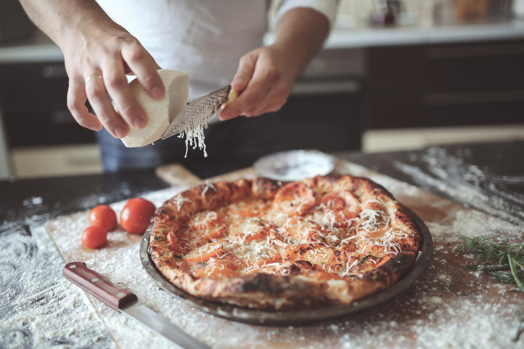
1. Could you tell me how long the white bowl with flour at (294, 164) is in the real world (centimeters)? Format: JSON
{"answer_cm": 12.8}
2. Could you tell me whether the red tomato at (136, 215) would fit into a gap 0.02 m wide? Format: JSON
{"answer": false}
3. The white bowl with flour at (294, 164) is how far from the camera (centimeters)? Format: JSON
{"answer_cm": 107.3}
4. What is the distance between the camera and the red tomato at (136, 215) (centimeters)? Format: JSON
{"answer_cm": 85.3}
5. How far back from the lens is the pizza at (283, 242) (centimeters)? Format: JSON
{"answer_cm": 77.8}
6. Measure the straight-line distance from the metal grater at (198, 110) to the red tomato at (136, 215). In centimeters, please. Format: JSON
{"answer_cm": 17.8}
